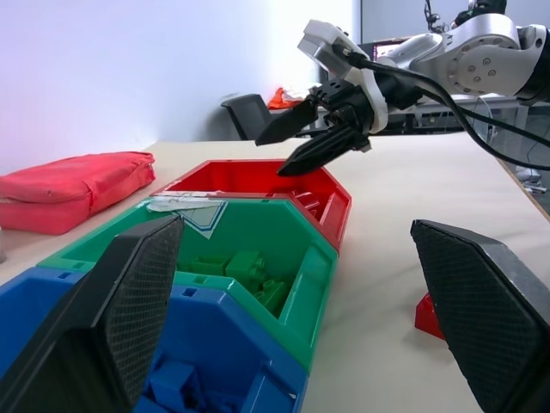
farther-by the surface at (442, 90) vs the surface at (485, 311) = 208mm
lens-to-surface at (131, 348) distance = 65mm
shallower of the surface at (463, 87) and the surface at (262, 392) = the surface at (262, 392)
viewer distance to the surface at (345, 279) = 300mm
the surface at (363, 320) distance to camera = 253mm
